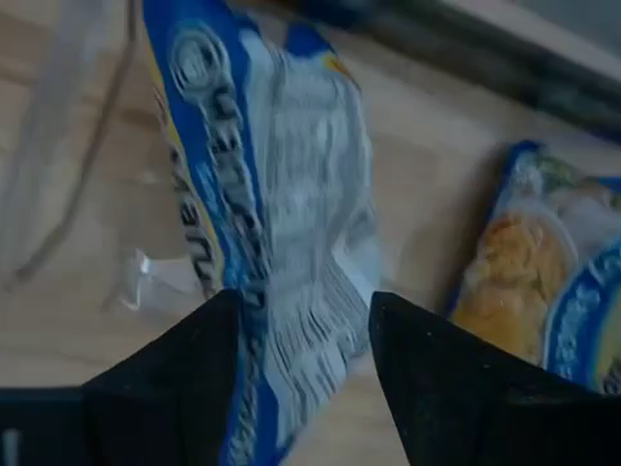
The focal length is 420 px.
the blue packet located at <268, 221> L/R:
left
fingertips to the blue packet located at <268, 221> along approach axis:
1.3 cm
